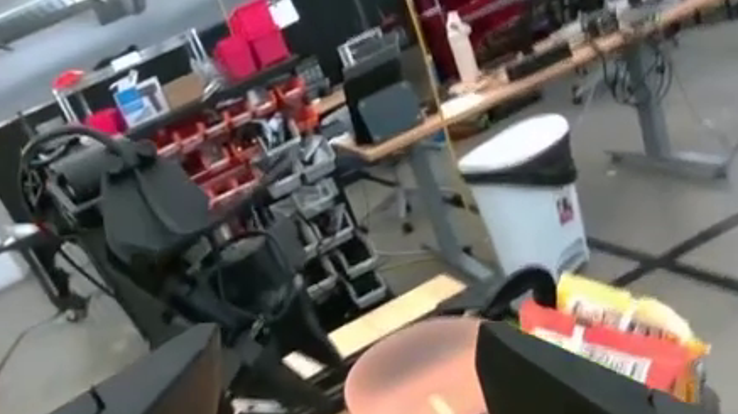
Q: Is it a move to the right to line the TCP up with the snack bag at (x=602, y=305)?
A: Yes.
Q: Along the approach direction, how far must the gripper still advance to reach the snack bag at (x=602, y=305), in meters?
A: Around 0.277 m.
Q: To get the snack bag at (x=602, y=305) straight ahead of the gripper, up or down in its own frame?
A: Down.
